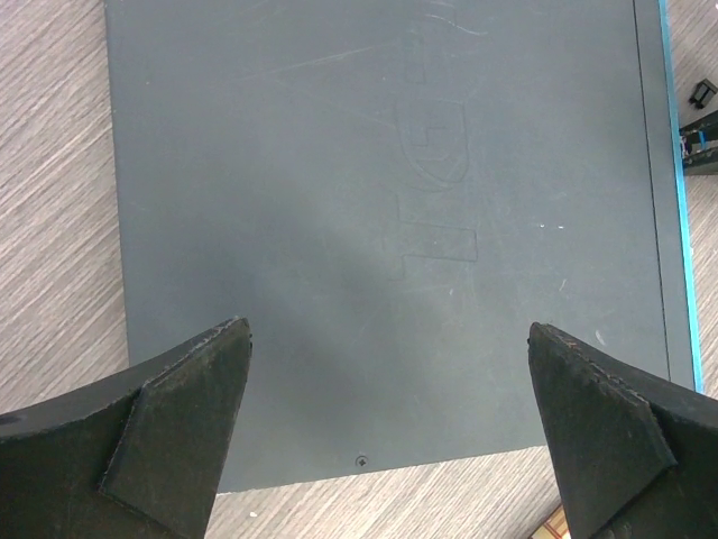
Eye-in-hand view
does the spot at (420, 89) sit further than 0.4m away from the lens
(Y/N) N
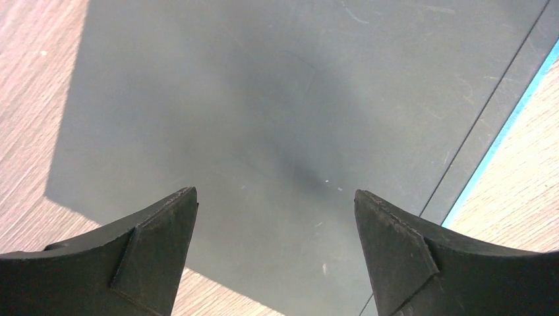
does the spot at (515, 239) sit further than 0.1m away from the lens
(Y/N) Y
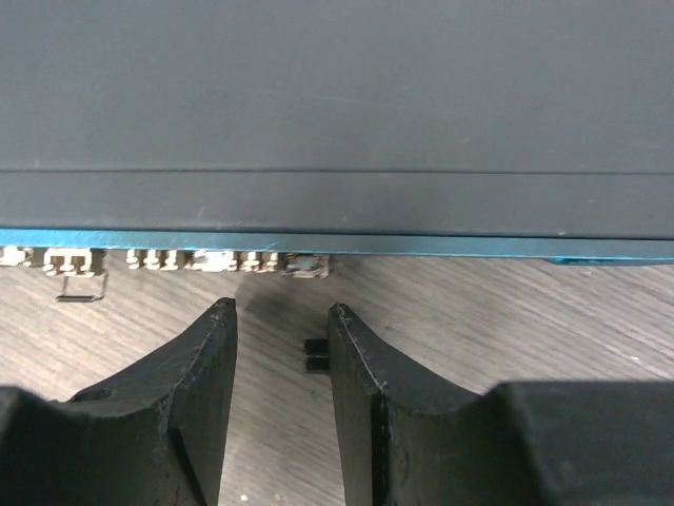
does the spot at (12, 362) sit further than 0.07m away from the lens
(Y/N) Y
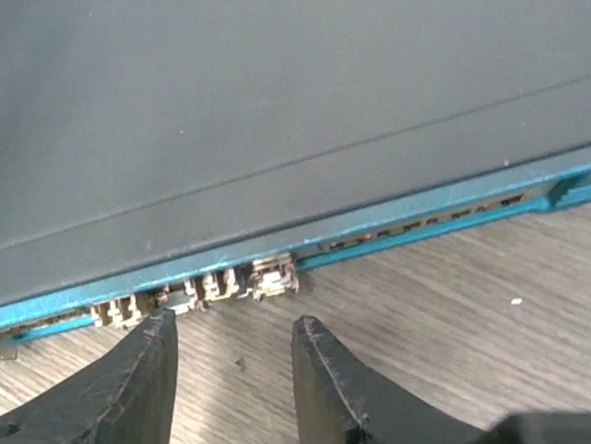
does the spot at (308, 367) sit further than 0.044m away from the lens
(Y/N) Y
